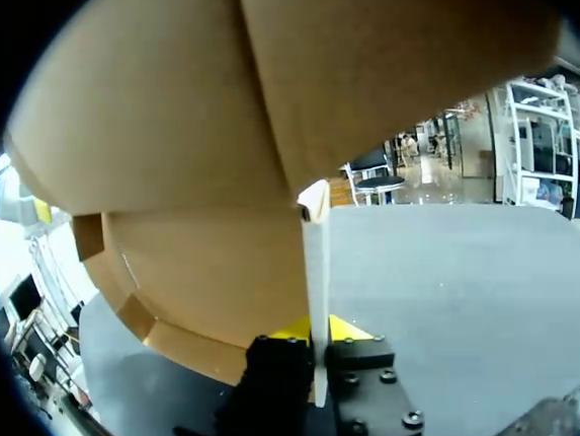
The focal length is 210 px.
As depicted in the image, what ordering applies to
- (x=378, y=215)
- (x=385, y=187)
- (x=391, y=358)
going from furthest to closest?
(x=385, y=187)
(x=378, y=215)
(x=391, y=358)

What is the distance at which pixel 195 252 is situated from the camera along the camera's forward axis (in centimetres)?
11.9

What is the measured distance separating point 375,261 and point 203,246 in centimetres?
24.8

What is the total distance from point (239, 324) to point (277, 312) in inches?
1.60

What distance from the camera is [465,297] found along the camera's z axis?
0.158m

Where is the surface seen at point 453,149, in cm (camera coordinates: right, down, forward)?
(294.6, -135.3, 290.2)

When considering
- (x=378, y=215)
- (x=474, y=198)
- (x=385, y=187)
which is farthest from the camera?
(x=474, y=198)

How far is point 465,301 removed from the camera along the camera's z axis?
153mm

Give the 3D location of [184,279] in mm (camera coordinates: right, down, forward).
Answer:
(-77, 42, 134)

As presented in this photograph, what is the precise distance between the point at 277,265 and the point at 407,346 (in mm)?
140

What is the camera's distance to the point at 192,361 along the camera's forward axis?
14.8 centimetres

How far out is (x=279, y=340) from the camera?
75mm

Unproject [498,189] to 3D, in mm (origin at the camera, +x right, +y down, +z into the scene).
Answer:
(2946, -509, 1916)

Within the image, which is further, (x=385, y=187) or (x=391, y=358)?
(x=385, y=187)

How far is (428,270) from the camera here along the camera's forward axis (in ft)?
0.740

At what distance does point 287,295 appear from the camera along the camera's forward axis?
4.34 inches

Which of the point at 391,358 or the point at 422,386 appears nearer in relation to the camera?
the point at 391,358

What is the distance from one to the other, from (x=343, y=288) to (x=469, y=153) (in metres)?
3.900

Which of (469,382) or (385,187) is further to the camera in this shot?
(385,187)

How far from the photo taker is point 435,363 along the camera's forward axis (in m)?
0.109

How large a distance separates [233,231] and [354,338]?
0.247 feet

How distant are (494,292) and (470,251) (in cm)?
10.0

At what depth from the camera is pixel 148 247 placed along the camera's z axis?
0.132 m
